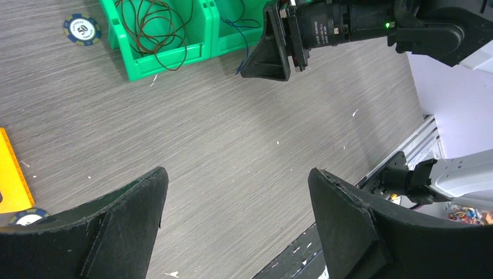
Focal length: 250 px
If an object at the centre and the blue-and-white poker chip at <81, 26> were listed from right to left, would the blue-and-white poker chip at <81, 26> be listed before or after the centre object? after
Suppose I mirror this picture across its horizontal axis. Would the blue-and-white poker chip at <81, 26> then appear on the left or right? left
